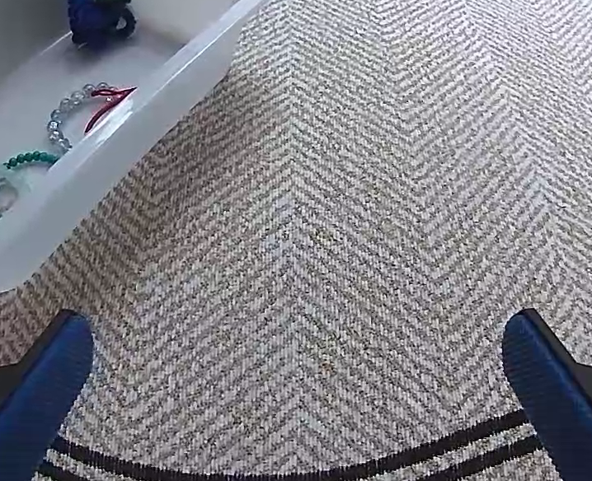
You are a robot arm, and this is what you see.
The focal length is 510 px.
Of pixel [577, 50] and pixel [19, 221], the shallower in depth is pixel [19, 221].
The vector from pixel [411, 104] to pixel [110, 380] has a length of 24.8 cm.
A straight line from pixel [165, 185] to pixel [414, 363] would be 16.8 cm long.
